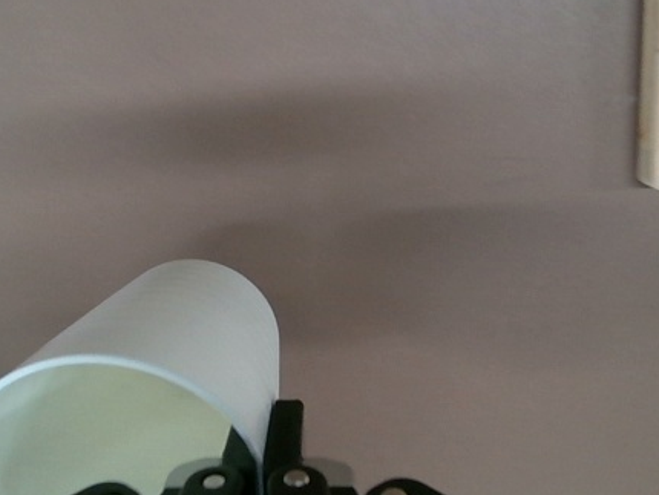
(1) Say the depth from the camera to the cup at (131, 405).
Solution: Approx. 19.2 cm
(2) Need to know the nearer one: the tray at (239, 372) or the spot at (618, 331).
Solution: I can't see the tray here.
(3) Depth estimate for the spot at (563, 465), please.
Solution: Approx. 29.8 cm
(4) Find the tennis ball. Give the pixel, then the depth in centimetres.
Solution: The camera can't see the tennis ball from here.
